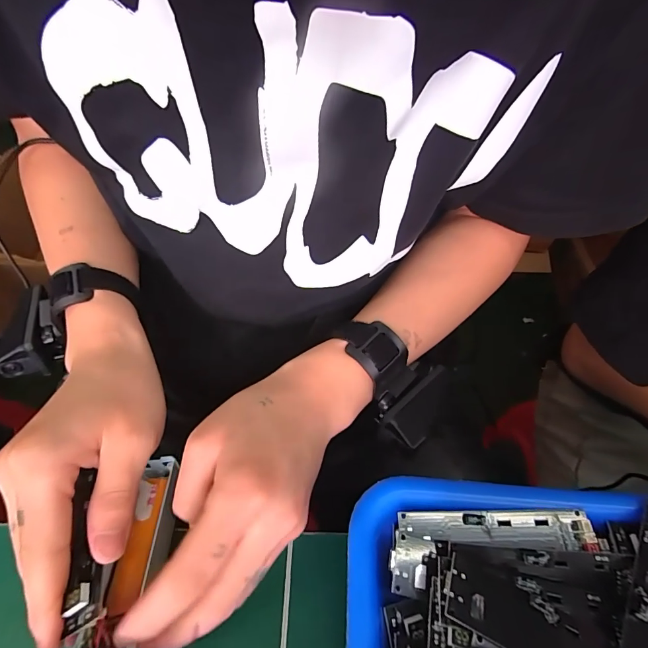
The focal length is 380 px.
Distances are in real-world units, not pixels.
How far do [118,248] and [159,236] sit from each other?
0.039 metres

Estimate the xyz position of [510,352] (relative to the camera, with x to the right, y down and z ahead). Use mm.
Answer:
(638, 96, 1300)

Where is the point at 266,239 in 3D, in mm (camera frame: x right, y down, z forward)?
(-47, -69, 309)

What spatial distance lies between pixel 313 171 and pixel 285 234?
0.046 meters

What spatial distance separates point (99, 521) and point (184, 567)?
0.181 feet

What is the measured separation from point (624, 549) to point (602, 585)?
2.6 centimetres

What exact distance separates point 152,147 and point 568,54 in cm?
22.8

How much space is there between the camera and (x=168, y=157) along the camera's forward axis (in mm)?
234

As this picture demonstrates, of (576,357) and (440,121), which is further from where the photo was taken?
(576,357)

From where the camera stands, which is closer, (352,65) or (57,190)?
(352,65)

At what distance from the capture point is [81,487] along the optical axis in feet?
0.616

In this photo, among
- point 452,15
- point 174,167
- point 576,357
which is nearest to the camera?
point 452,15

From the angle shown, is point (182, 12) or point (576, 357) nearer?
point (182, 12)

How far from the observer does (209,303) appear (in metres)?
0.286

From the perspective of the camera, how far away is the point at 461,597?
152 millimetres

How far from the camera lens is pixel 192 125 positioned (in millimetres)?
222

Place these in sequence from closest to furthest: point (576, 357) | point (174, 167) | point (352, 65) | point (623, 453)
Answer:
point (352, 65), point (174, 167), point (576, 357), point (623, 453)

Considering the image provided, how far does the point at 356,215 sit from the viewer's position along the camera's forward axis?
0.764 ft

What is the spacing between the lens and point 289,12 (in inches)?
7.06

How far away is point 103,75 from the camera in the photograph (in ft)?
0.657

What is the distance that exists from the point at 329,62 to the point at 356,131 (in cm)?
3.6

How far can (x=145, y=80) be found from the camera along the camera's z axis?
0.202 m

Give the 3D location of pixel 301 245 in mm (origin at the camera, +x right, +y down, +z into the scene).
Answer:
(-15, -53, 255)
